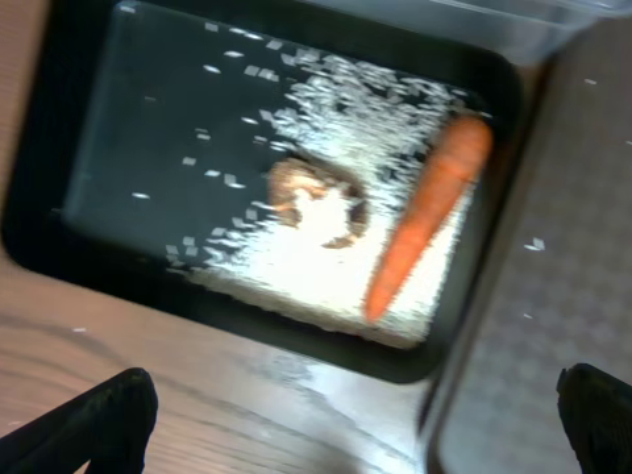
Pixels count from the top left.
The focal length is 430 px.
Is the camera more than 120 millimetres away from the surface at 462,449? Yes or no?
yes
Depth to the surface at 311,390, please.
283 millimetres
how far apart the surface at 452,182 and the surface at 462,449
171 millimetres
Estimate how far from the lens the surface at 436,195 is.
234 millimetres
